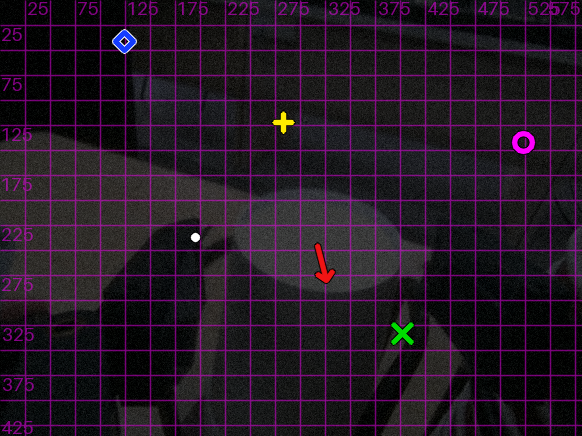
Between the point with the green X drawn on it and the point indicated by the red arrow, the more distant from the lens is the point with the green X drawn on it.
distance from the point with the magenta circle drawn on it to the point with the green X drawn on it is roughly 51 in
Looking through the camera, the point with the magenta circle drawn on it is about 53 in away.
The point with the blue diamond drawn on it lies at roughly 45 in from the camera.
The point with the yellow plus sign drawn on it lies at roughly 78 in from the camera.
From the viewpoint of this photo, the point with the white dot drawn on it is 4 in away.
